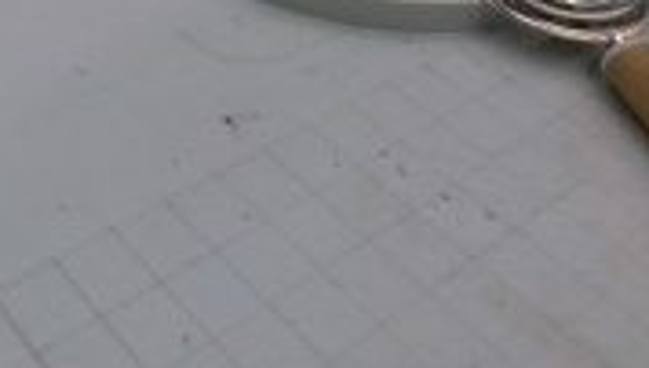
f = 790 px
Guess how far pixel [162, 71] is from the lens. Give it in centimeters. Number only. 28.0
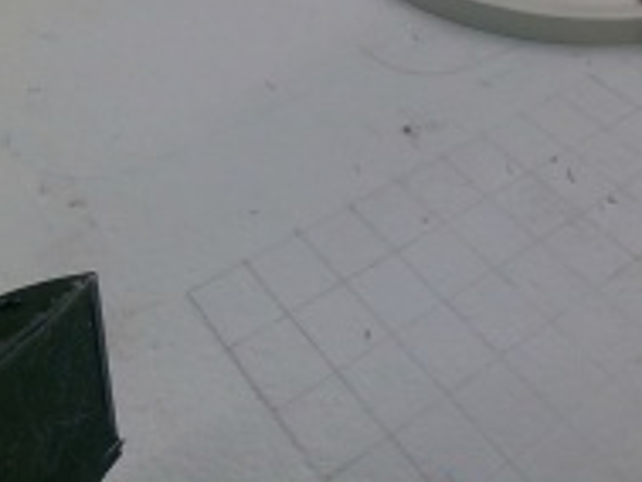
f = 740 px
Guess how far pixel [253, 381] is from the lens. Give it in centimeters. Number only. 19.9
